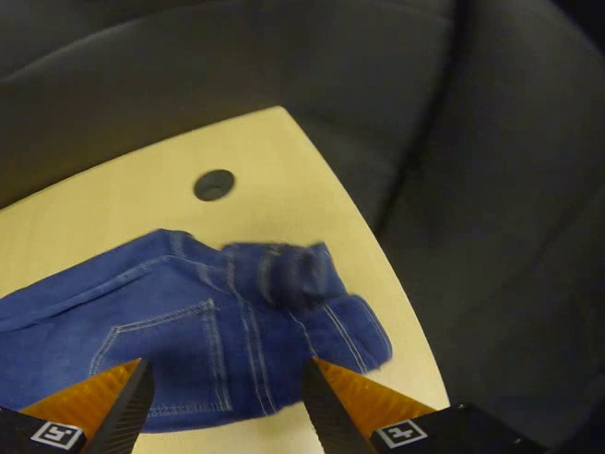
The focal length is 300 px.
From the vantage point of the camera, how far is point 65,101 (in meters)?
0.22

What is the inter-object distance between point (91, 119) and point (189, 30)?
16.6cm

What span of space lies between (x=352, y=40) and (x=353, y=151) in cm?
21.2

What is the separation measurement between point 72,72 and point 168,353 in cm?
31.5

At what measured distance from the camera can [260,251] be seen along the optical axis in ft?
0.78

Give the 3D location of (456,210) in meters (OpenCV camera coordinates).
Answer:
(0.249, -0.029, 0.426)

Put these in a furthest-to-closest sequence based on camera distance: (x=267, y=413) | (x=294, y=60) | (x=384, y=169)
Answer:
(x=384, y=169) > (x=294, y=60) > (x=267, y=413)

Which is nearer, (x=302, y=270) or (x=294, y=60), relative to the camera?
(x=302, y=270)

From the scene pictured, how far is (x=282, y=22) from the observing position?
0.826ft

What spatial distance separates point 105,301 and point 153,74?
0.27m

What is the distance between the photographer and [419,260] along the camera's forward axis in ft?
1.76

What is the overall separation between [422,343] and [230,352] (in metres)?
0.15

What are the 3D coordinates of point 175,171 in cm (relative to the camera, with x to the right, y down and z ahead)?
(-15.4, -8.0, 33.5)

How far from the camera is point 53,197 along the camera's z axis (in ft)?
1.02

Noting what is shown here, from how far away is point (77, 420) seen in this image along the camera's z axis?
5.8cm

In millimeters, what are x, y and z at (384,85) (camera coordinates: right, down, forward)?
(129, -222, 367)

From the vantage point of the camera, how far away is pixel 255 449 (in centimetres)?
15.5

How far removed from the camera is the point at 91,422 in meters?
0.06

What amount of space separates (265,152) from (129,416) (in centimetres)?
33.1

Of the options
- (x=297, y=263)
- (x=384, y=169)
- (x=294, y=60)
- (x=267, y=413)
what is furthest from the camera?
(x=384, y=169)

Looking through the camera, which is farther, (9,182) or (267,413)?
(9,182)

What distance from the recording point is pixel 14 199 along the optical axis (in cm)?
29.2
